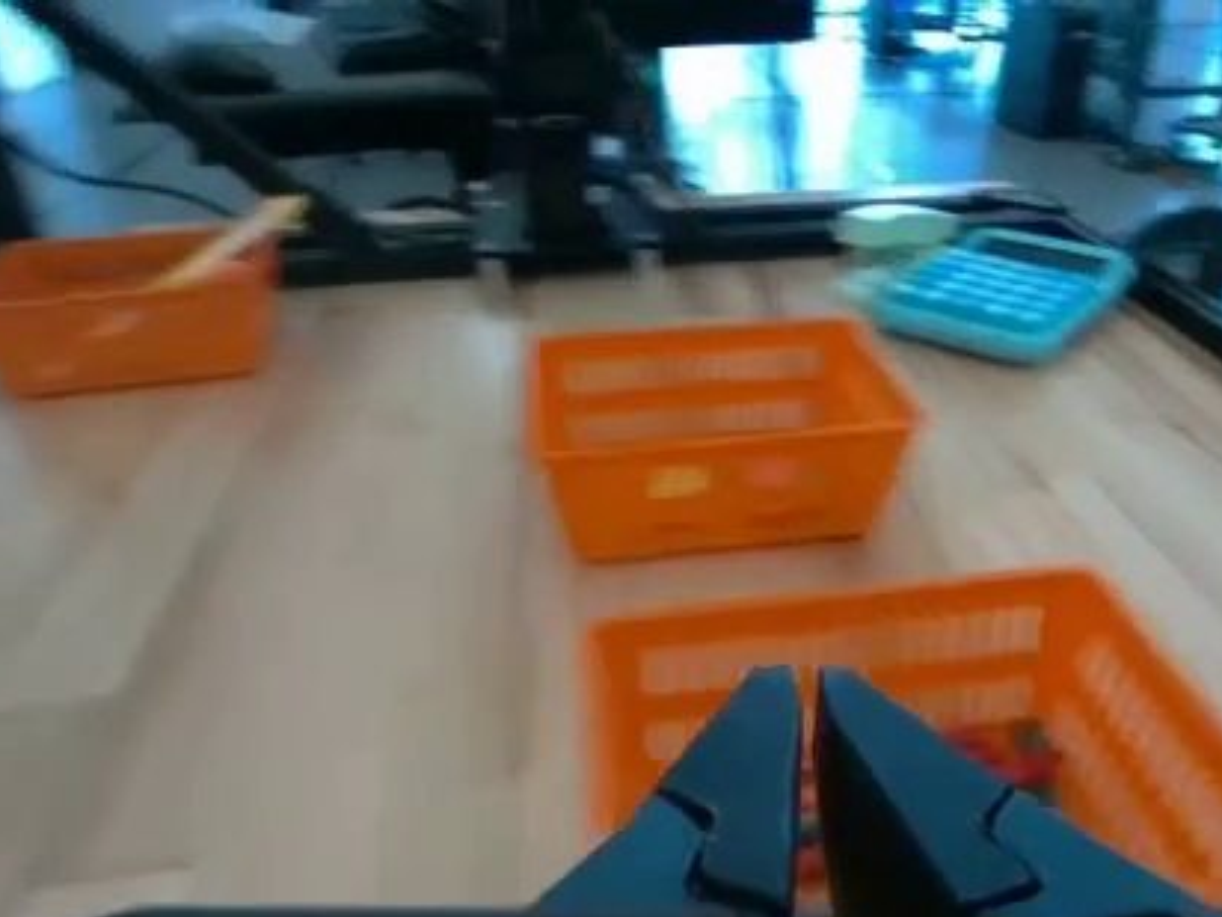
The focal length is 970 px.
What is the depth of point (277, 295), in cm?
65.2
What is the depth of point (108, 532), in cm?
40.7
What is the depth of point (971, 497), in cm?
42.7
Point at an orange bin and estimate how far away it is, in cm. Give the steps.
Pixel: (659, 473)
Edges: (536, 451), (915, 426)
Size in pixels = sqrt((915 - 536)^2 + (451 - 426)^2) = 380 px
Real size: about 15.3 cm
Depth = focal length * real size / size in pixels = 970 * 15.3 / 380 = 39.1 cm
